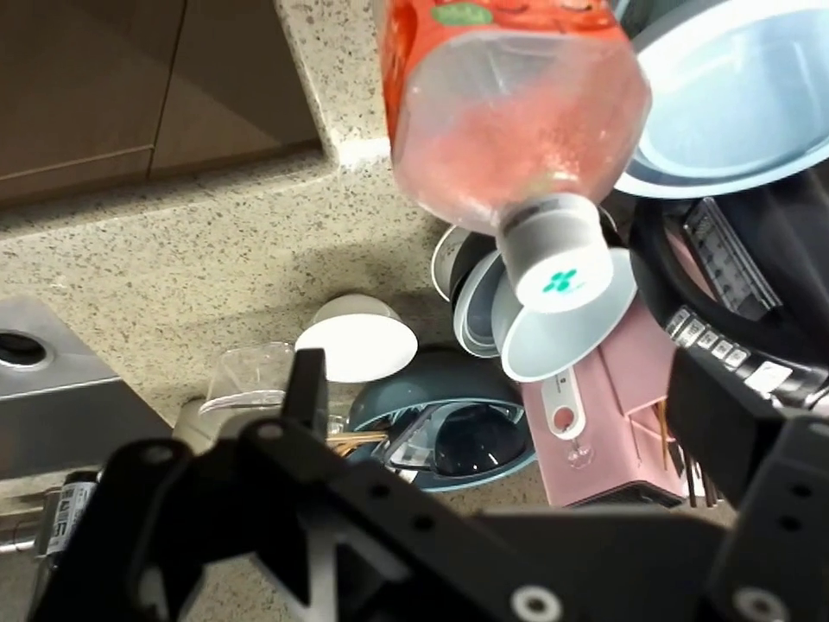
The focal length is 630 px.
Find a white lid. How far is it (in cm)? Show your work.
Position in the image: (370, 344)
Edges: (296, 348), (416, 348)
Size in the image = 416 - 296 = 120 px
True size ≈ 12.5 cm
Distance = focal length × true size / size in the image = 630 × 12.5 / 120 = 65.6 cm
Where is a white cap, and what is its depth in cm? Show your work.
Position in the image: (554, 249)
Edges: (541, 199), (569, 309)
Size in the image = √((569 - 541)² + (309 - 199)²) = 114 px
True size ≈ 3.6 cm
Distance = focal length × true size / size in the image = 630 × 3.6 / 114 = 19.9 cm
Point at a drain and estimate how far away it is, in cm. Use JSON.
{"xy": [17, 351], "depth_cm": 99.2}
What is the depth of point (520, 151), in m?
0.202
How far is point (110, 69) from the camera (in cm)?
75.0
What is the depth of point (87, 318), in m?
0.678
